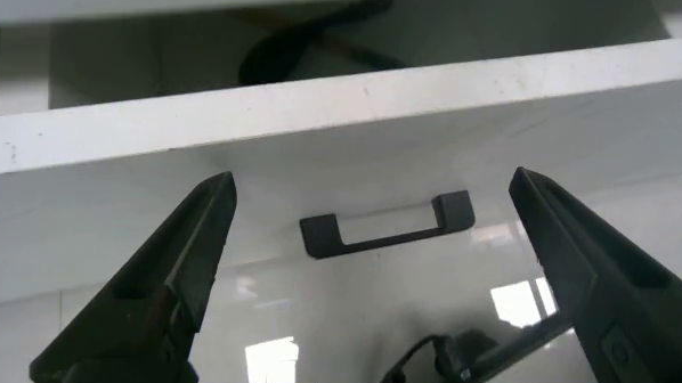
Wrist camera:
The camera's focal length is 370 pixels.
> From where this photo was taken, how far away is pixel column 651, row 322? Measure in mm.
69 mm
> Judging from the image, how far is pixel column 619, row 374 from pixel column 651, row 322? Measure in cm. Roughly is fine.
2 cm
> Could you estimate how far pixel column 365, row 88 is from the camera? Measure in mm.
135 mm
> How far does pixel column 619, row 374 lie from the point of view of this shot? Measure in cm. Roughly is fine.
8 cm
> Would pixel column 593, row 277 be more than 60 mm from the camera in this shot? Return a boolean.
True
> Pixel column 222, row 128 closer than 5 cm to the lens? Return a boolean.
False
